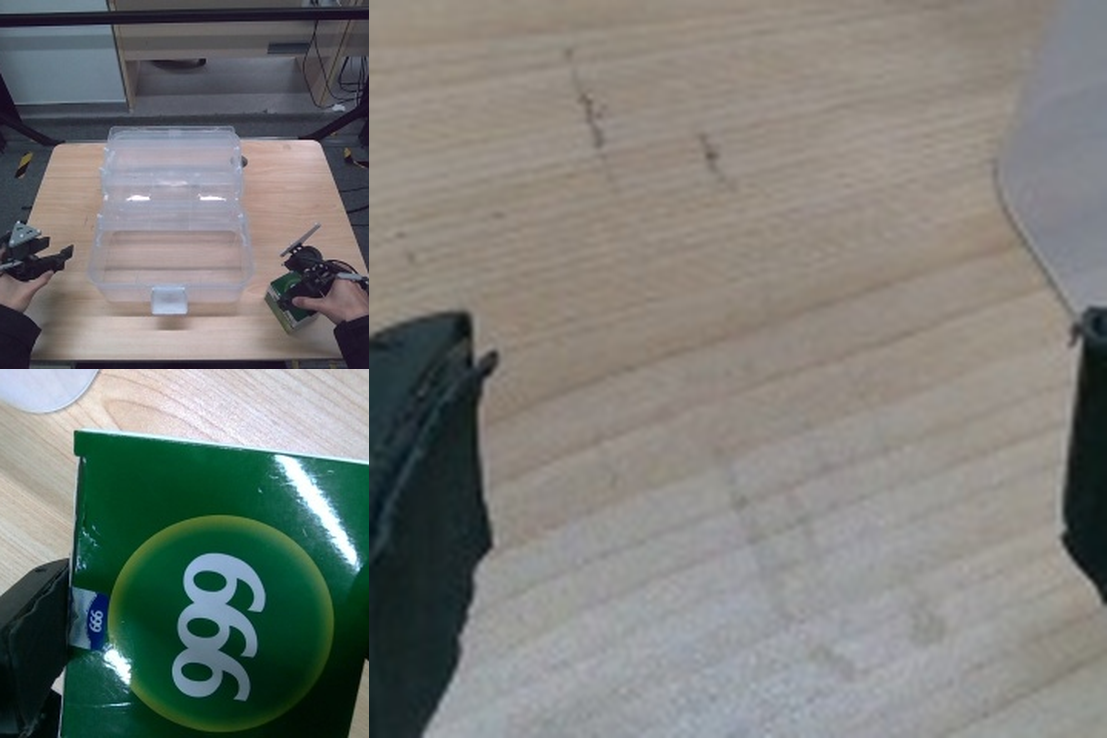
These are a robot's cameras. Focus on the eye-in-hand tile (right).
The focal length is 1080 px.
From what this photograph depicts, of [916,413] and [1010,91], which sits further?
[1010,91]

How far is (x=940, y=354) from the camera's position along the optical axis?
7.85 inches

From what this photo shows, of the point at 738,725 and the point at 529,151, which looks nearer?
the point at 738,725

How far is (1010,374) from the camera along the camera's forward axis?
0.198m

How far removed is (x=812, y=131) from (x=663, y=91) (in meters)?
0.033

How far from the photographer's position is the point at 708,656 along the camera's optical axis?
16.9 cm

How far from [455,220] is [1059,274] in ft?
0.382

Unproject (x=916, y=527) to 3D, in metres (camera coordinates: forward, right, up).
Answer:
(0.182, 0.029, -0.026)

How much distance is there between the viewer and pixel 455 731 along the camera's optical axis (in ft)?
0.525

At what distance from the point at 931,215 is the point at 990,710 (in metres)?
0.095

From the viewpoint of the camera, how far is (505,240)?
0.674 ft

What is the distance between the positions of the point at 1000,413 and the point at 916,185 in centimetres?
5.2

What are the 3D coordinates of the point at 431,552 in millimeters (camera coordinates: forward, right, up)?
(84, -24, -14)

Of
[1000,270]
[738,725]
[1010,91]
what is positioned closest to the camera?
[738,725]

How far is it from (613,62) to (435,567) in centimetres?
16.7

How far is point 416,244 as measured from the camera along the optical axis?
0.667 ft

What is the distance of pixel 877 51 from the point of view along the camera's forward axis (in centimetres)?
23.8

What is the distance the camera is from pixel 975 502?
0.185 metres

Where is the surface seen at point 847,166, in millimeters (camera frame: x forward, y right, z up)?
(221, 22, 42)

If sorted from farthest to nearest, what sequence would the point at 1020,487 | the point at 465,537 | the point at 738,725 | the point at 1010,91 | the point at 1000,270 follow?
1. the point at 1010,91
2. the point at 1000,270
3. the point at 1020,487
4. the point at 738,725
5. the point at 465,537

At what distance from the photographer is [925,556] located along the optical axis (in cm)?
17.9

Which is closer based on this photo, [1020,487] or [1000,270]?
[1020,487]
